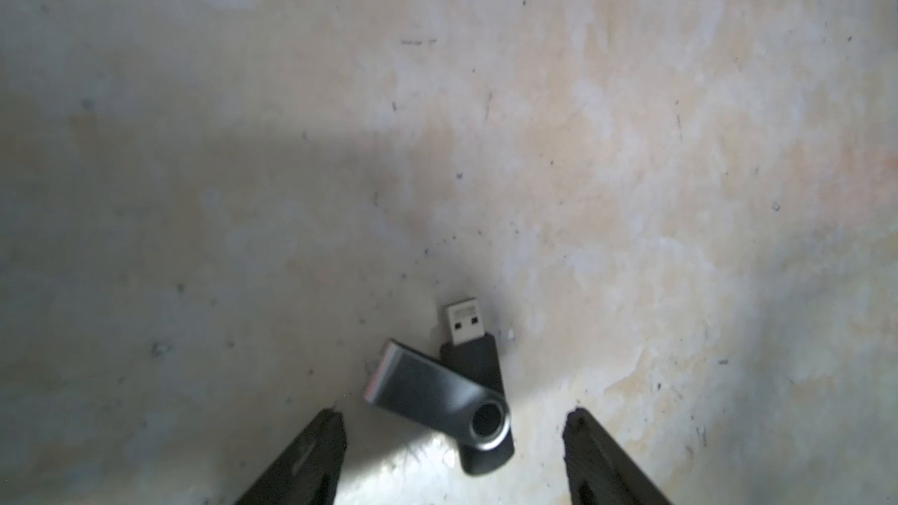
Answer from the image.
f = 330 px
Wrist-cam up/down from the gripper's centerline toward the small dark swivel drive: up
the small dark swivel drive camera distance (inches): 4
